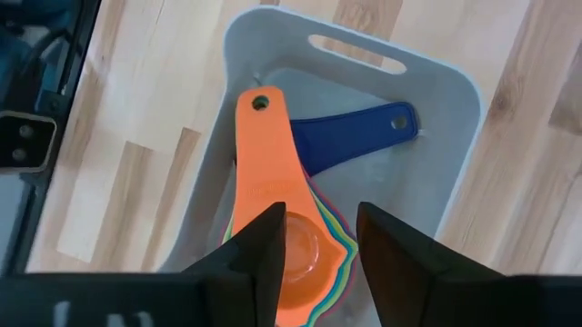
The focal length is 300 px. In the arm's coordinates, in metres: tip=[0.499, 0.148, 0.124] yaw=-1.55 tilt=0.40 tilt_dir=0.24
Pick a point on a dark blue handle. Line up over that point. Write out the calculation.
Dark blue handle: pixel (338, 137)
Spot straight below the gripper: (323, 201)
Error right in the image ≈ 0.011 m
Error up in the image ≈ 0.045 m
Image right, in the arm's axes = (cos(yaw), sin(yaw)) = (cos(-1.55), sin(-1.55)) = (0.021, -1.000)
Image up, in the arm's axes = (-sin(yaw), cos(yaw)) = (1.000, 0.021)
Move = error right × image right + error up × image up = 0.011 × (0.021, -1.000) + 0.045 × (1.000, 0.021) = (0.045, -0.010) m
Goal = tip + move = (0.499, 0.148) + (0.045, -0.010) = (0.544, 0.138) m
Distance to move = √(0.045² + (-0.010)²) = 0.046 m
Lined up already (within 0.02 m)? 0.046 ≥ 0.02, so no
